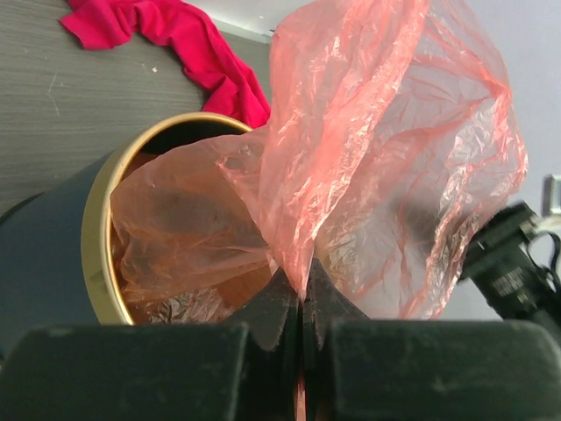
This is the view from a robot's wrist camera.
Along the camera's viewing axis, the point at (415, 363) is 31 millimeters out.
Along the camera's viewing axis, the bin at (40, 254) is 310 millimeters out.
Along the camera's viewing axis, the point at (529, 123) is 676 millimeters out.
